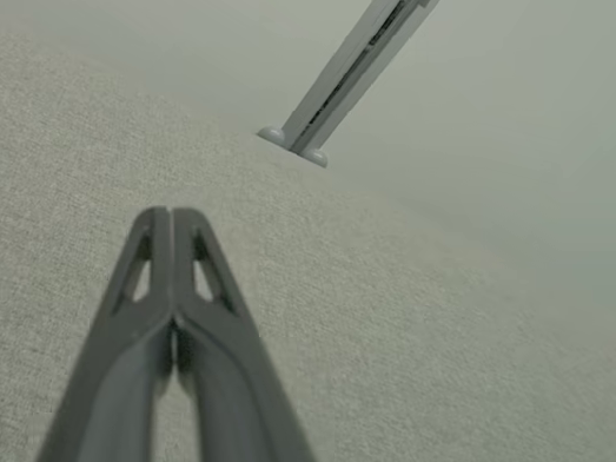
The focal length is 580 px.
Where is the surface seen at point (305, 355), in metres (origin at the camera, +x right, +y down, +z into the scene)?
(-0.001, 0.057, 0.279)

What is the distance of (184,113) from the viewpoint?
41.6 cm

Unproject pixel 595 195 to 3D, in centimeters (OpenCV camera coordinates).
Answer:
(42.5, -5.8, 96.3)

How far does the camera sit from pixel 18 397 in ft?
0.582

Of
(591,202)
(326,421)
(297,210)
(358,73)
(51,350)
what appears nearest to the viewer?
(51,350)

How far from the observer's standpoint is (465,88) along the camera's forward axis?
0.828m

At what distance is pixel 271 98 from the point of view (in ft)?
2.662

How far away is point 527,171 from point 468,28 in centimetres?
25.2

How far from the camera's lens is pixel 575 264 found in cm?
105.3

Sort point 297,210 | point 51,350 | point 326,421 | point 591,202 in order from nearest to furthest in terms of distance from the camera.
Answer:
1. point 51,350
2. point 326,421
3. point 297,210
4. point 591,202

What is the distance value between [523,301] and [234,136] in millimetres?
261

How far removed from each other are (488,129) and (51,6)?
2.048 ft

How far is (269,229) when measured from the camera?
34.3 centimetres

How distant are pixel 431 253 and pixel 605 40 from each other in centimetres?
51.8

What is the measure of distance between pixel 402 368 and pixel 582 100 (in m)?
0.677

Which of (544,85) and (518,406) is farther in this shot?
(544,85)

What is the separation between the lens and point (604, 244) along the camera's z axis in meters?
1.028

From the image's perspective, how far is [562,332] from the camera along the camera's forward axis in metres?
0.491

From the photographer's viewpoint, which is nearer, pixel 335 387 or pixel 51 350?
pixel 51 350

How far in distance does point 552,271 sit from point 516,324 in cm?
65.9

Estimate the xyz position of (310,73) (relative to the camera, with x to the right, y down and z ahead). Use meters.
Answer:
(0.005, -0.216, 0.792)

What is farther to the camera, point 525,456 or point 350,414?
point 525,456

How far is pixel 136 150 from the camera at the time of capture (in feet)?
1.066
